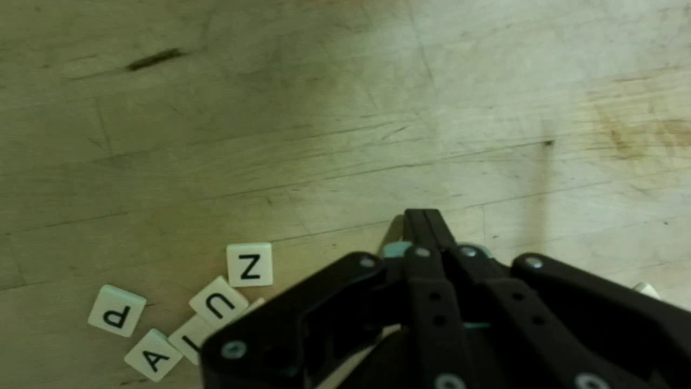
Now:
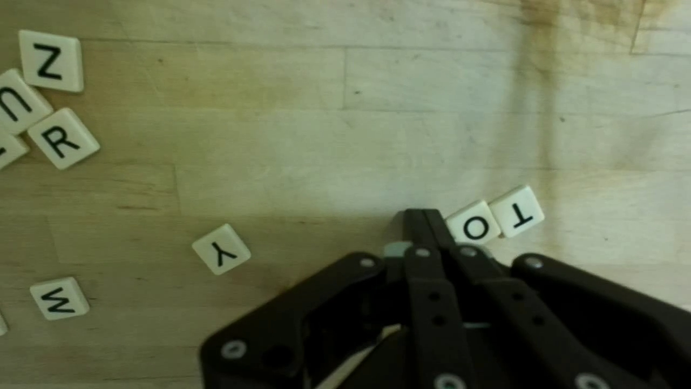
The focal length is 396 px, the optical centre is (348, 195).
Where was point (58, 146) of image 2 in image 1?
hidden
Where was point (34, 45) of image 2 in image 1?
[238, 256]
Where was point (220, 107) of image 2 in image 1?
hidden
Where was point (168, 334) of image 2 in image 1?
out of view
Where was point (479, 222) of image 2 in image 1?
hidden
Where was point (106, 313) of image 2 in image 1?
out of view
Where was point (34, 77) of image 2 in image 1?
[237, 280]
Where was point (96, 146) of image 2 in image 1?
hidden
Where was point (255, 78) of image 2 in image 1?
hidden
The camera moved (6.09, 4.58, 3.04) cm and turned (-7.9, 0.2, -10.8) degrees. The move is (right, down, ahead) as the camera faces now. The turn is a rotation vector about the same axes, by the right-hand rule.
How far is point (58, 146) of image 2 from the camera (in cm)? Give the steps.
In image 1: hidden, so can't triangulate
Depth ≈ 15.2 cm
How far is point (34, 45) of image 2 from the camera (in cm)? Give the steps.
In image 1: (238, 256)
Lens distortion: small
With the camera's turn undone = (238, 256) rotated by (7.9, -0.2, 10.8) degrees = (233, 180)
Parallax in x = 233 - 34 = 199 px
Pixels from centre = 233 - 348 = -115 px
Depth = (focal length · move right - pixels from centre · move ahead) / parallax = (396 · 6.09 - (-115) · 3.04) / 199 = (2411.64 - (-349.6)) / 199 = 2761.24 / 199 = 13.9 cm
